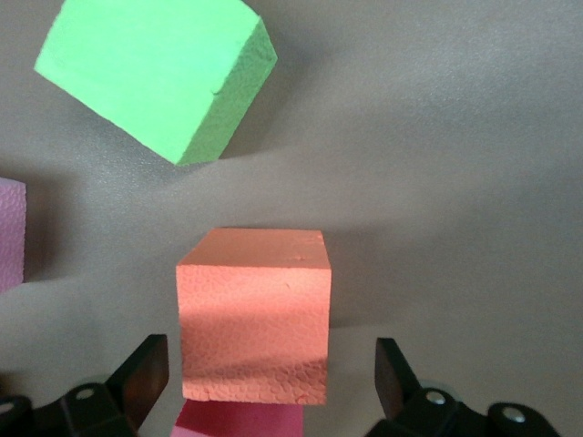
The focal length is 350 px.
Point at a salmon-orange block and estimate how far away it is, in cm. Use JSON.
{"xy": [255, 314], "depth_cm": 13.7}
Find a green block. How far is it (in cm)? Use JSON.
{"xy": [160, 73], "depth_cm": 12.2}
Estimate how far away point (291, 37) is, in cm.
17.3
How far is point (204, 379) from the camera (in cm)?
14.2
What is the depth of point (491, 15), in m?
0.168
